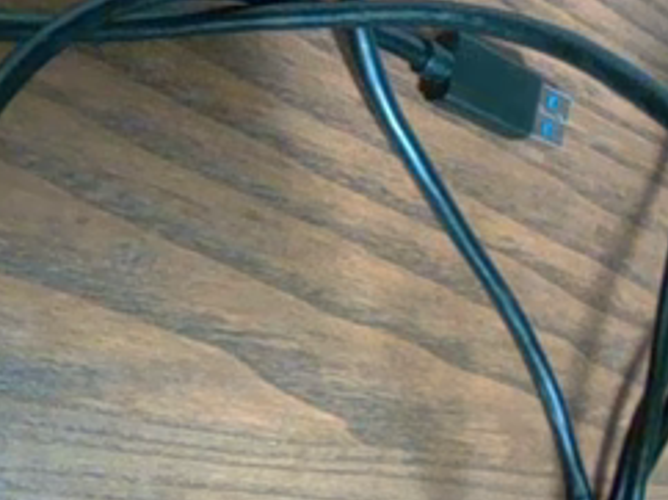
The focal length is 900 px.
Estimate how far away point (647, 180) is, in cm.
22.3
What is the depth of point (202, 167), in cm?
16.2
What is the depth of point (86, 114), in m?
0.151
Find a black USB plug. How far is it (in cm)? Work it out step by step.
Position in the image: (481, 81)
Edge pixels: (480, 126), (514, 57)
Span in pixels = √((514 - 480)² + (126 - 57)²) = 77 px
True span ≈ 1.7 cm
Depth = focal length × true span / span in pixels = 900 × 1.7 / 77 = 19.9 cm
